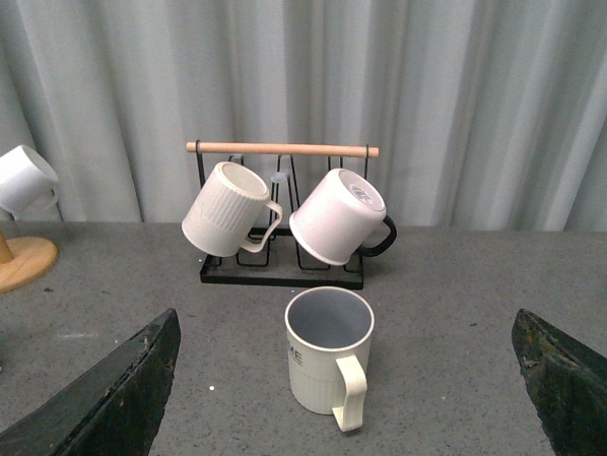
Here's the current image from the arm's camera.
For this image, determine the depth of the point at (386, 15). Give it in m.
0.562 meters.
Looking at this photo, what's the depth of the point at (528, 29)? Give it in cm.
56.0 centimeters.
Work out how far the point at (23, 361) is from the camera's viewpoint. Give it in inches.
17.5 inches.
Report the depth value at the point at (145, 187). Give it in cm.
69.3 centimeters.
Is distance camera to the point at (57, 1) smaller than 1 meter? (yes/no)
Yes.
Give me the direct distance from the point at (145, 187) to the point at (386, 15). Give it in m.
0.467 meters.
